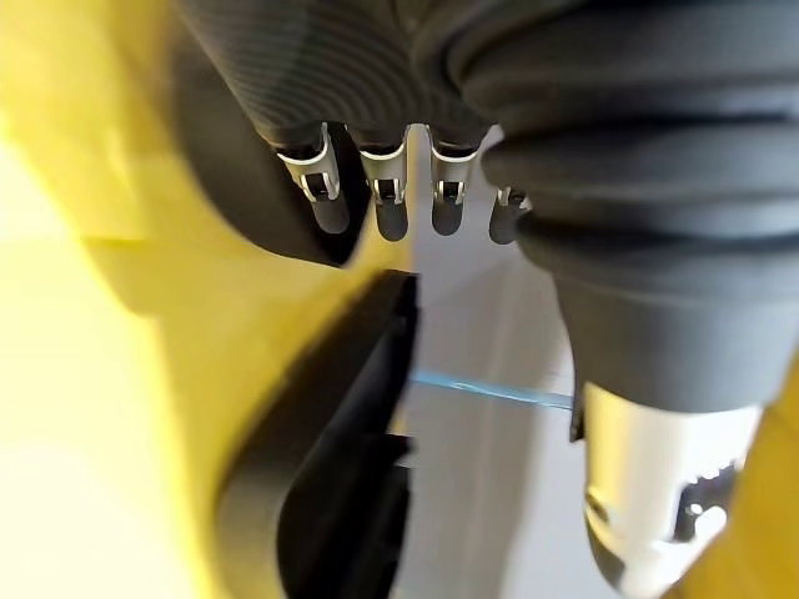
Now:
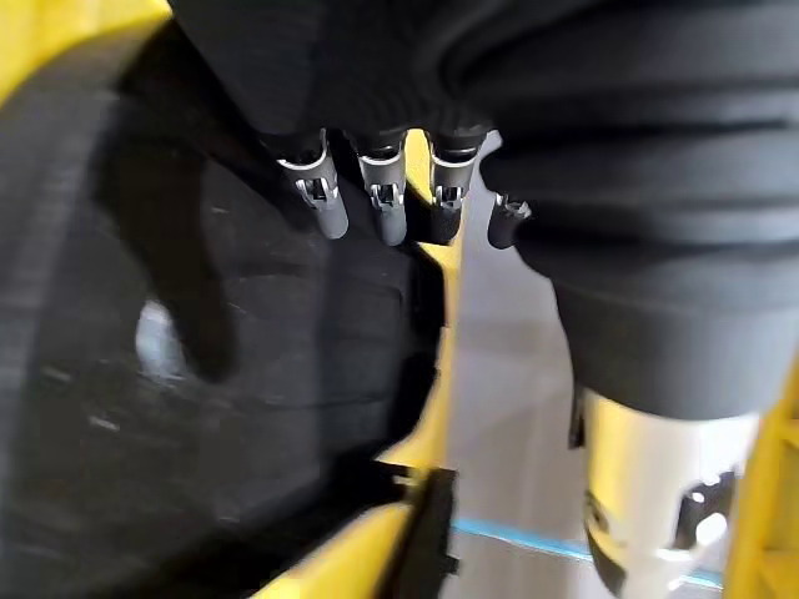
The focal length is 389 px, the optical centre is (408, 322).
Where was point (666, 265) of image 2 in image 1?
on the gripper
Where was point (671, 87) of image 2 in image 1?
on the gripper
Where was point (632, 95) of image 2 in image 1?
on the gripper
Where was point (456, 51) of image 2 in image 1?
on the gripper
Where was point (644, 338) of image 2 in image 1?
on the gripper
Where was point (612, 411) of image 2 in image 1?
on the gripper
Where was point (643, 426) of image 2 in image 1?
on the gripper
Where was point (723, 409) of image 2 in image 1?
on the gripper
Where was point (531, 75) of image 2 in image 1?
on the gripper
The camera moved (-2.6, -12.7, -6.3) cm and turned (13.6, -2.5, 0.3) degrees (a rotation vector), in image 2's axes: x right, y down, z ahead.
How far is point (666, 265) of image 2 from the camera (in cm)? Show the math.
Same point in image 1: it moves with the camera, so can't triangulate
Depth by eye ~ 5.6 cm
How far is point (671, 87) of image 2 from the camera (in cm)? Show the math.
Same point in image 1: it moves with the camera, so can't triangulate
Depth by eye ~ 4.8 cm
